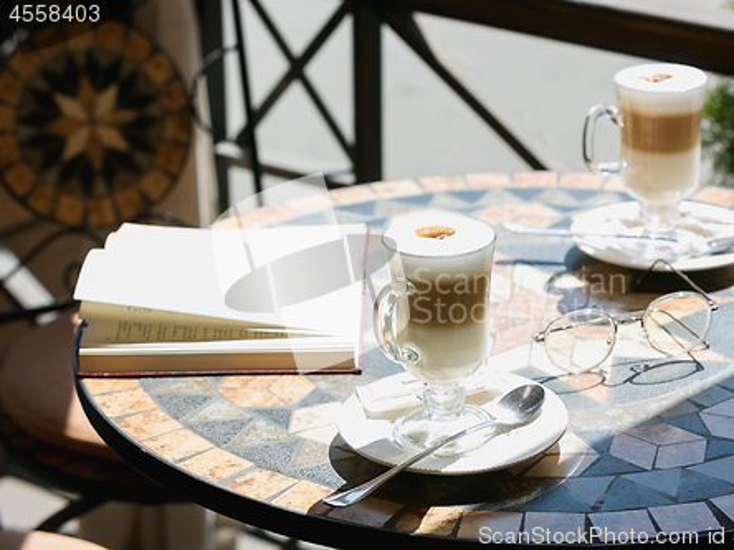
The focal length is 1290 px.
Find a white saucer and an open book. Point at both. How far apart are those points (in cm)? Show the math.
White saucer: pixel (467, 463), depth: about 78.1 cm
Open book: pixel (224, 299), depth: about 94.0 cm
Gap across the image: about 19.5 cm
Depth gap = 94.0 - 78.1 = 15.9 cm
Total distance = sqrt(gap across the image^2 + depth gap^2) = sqrt(19.5^2 + 15.9^2) = 25.2 cm
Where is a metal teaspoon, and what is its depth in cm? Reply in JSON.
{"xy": [503, 417], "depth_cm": 82.1}
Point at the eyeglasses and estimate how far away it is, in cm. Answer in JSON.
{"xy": [657, 324], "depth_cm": 94.5}
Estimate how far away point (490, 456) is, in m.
0.79
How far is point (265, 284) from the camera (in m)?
0.97
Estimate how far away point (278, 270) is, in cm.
99.1
